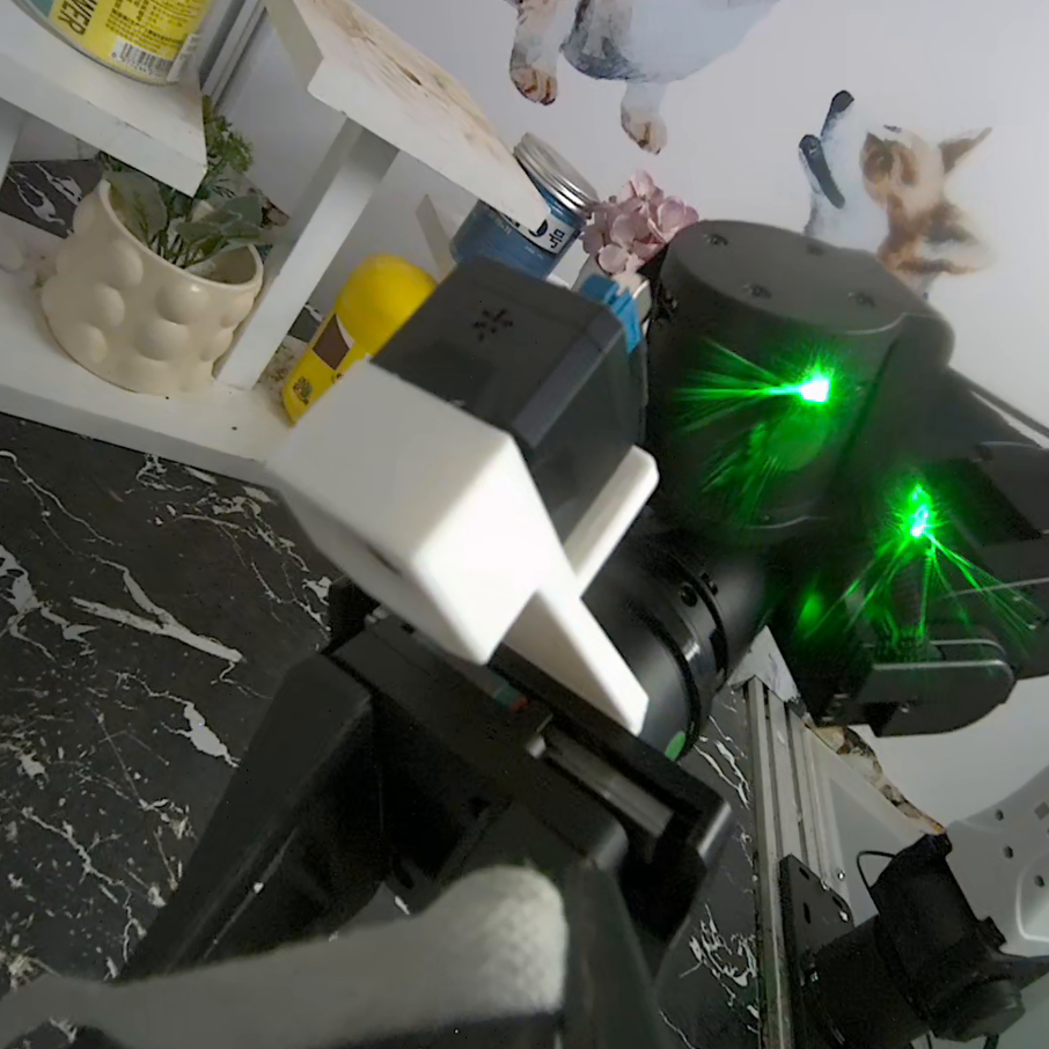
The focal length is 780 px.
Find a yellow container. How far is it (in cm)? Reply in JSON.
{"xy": [391, 287], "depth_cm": 49.0}
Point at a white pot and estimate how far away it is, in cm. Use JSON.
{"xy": [144, 321], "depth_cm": 42.0}
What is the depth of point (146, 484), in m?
0.432
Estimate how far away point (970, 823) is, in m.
0.485
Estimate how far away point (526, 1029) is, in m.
0.069
